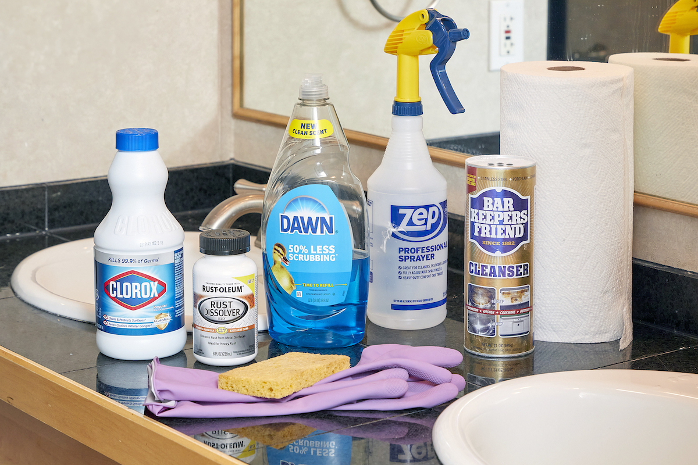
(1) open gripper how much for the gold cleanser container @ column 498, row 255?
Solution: 6.2 centimeters
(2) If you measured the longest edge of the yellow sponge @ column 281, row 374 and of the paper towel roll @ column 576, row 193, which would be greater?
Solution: The paper towel roll
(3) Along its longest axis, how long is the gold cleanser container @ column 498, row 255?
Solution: 19.1 centimeters
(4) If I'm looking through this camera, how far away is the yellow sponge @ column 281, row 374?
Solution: 115.3 centimeters
